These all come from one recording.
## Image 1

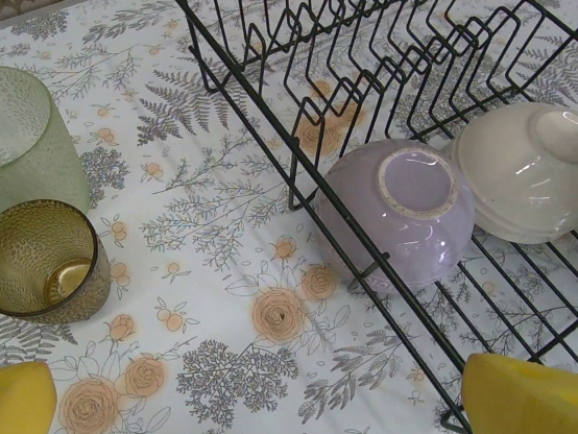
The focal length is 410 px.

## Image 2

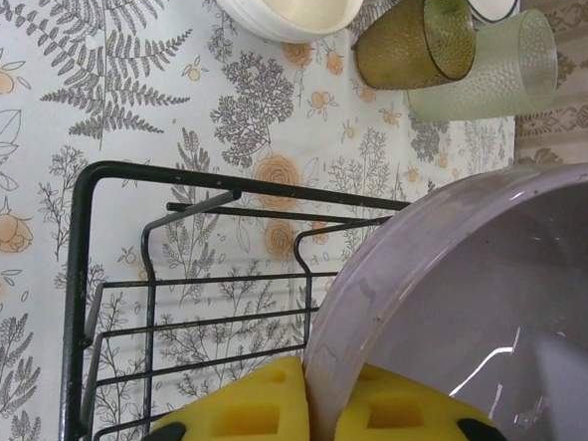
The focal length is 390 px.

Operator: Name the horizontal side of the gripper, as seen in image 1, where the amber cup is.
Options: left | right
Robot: left
